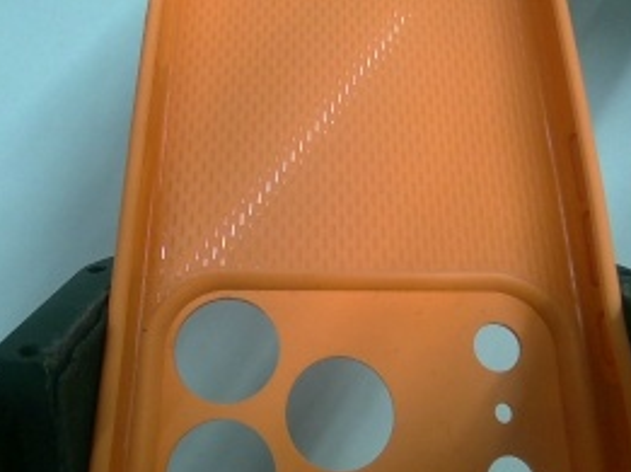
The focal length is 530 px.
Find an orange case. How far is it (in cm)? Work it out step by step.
Pixel: (366, 194)
Opposite edges: (119, 249), (610, 249)
Span in pixels = 610 - 119 = 491 px
Real span ≈ 7.1 cm
Distance = focal length · real span / span in pixels = 530 · 7.1 / 491 = 7.7 cm
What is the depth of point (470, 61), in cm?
9.4
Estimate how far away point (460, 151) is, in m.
0.088
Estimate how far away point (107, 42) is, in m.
0.189
